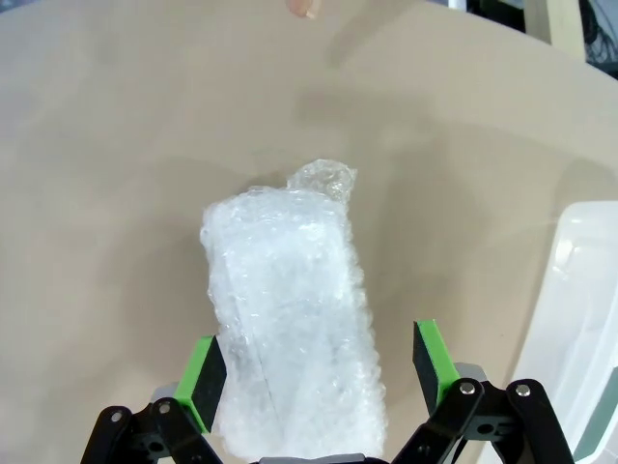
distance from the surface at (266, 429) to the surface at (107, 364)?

Around 15.2 centimetres, point to point.

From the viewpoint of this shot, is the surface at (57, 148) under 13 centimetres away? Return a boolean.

false

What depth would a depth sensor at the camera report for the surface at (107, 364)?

The camera is 21.8 centimetres from the surface at (107, 364).

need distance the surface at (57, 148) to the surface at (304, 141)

Around 16.8 centimetres, point to point.

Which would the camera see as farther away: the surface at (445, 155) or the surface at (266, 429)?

The surface at (445, 155) is deeper.

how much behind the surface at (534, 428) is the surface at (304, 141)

By about 12.8 centimetres.

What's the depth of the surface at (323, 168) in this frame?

It's roughly 19.8 centimetres from the lens.

